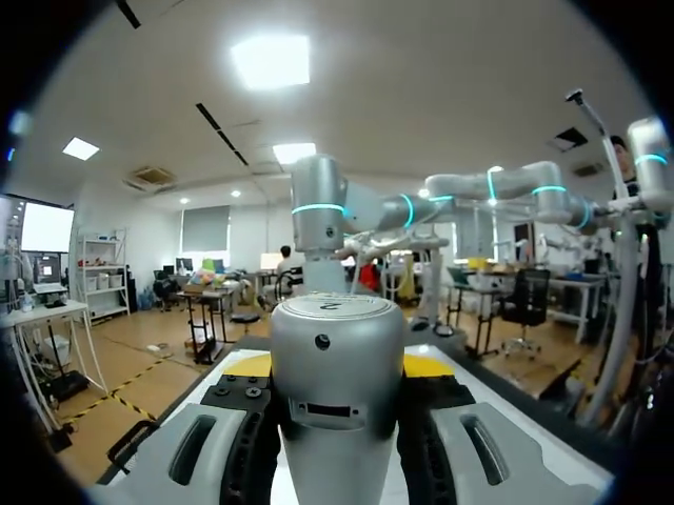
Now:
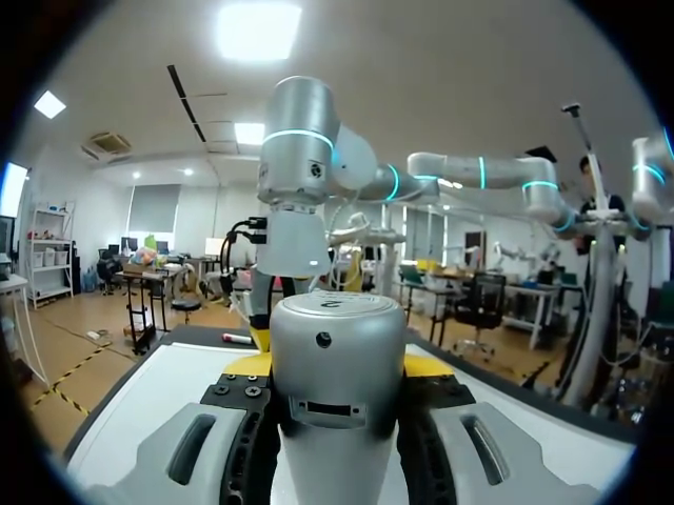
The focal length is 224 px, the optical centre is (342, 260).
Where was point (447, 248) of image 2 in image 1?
[497, 244]
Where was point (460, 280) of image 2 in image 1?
[511, 276]
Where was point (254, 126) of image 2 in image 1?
[293, 146]
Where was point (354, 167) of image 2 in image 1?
[364, 216]
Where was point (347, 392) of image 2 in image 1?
moved
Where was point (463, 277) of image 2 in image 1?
[513, 273]
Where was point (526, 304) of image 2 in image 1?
[572, 297]
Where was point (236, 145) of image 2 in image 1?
[279, 165]
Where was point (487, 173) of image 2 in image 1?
[495, 186]
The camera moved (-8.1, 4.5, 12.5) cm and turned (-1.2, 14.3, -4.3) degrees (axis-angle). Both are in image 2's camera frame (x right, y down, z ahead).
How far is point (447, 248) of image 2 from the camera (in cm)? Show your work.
Match in image 1: (497, 244)
Lens distortion: too large to triangulate
Depth: about 490.3 cm
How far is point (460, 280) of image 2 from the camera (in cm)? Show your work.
Match in image 1: (511, 276)
Lens distortion: too large to triangulate
Depth: about 372.9 cm
